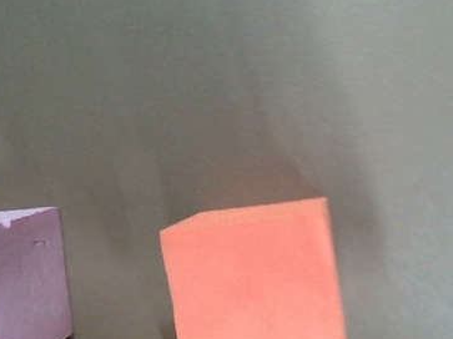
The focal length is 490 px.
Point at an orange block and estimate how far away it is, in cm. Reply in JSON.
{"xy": [251, 271], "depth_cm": 15.3}
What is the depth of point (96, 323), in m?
0.23
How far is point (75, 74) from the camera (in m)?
0.22
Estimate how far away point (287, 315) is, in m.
0.15
